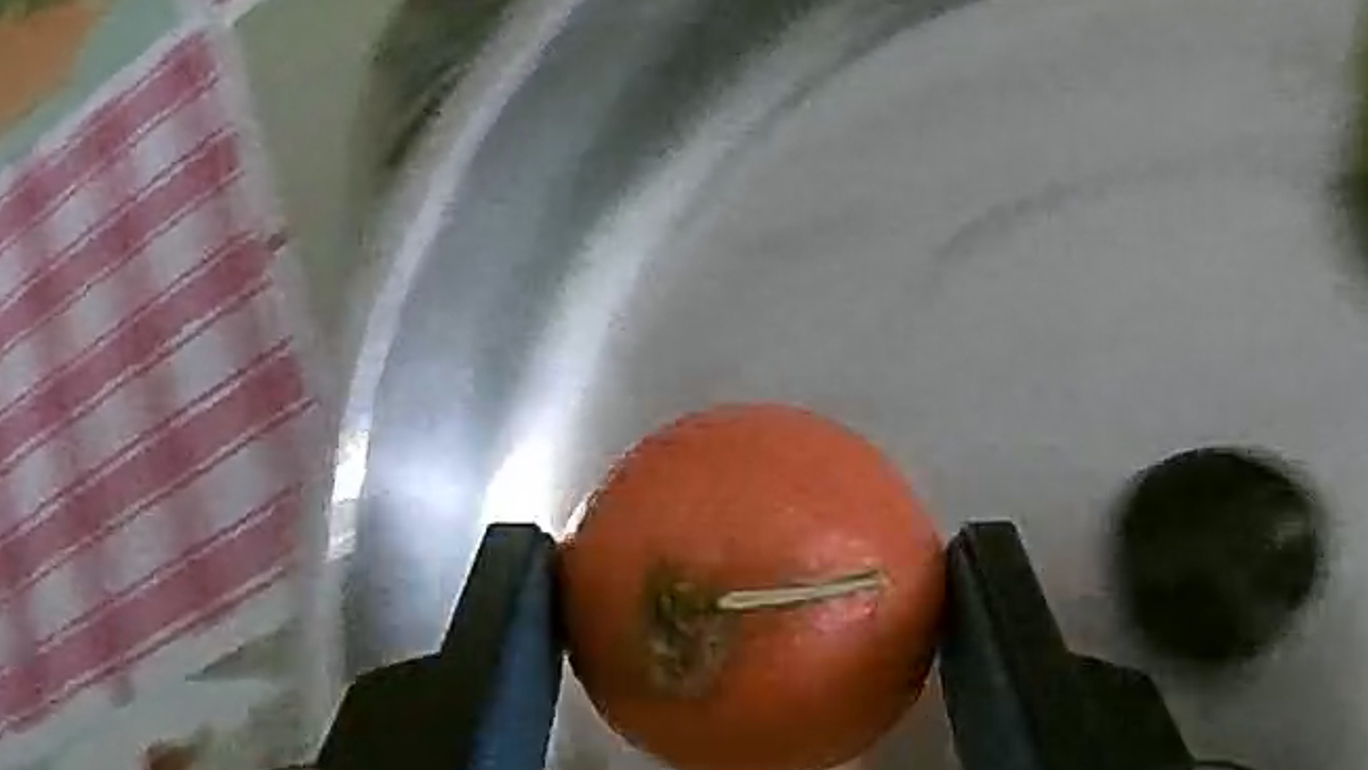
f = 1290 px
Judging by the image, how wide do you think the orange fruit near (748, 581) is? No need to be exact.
From the image, the width of the orange fruit near (748, 581) is estimated at 3 centimeters.
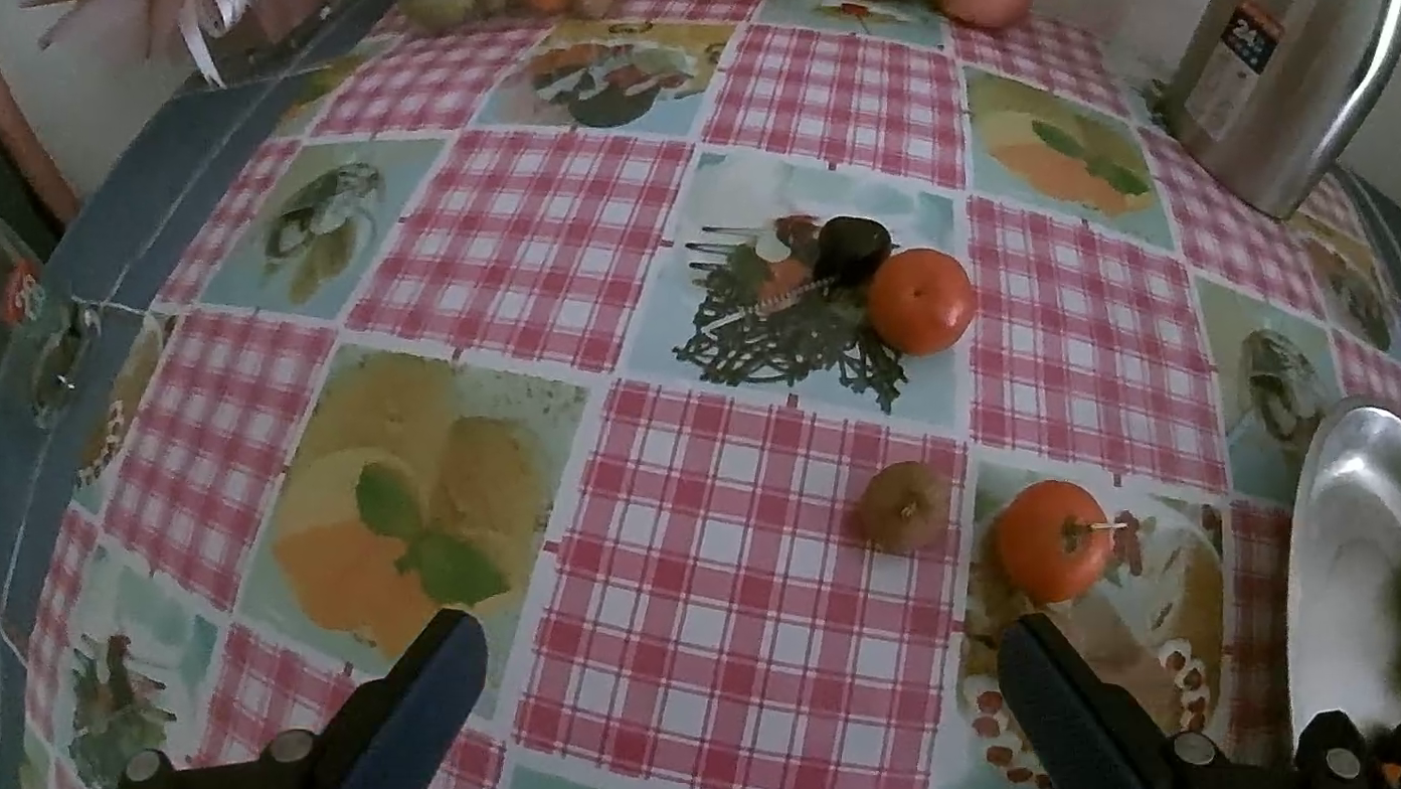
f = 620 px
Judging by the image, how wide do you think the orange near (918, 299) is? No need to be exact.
From the image, the width of the orange near (918, 299) is estimated at 4 centimeters.
